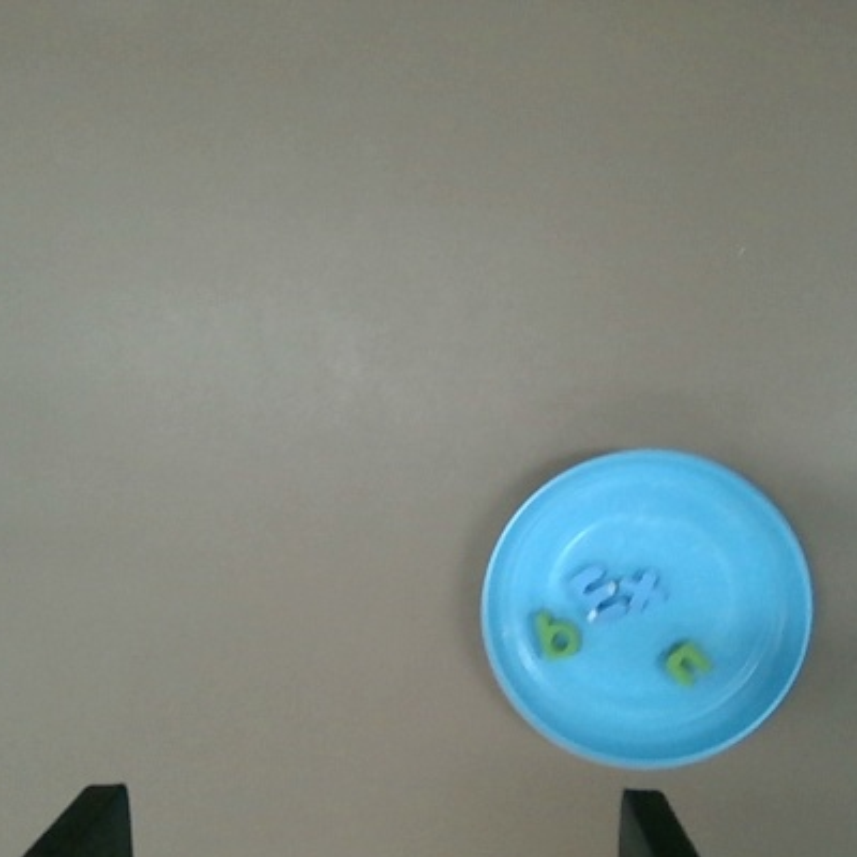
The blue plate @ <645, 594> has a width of 19.9 centimeters.
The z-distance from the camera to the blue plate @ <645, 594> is 52.9 centimeters.
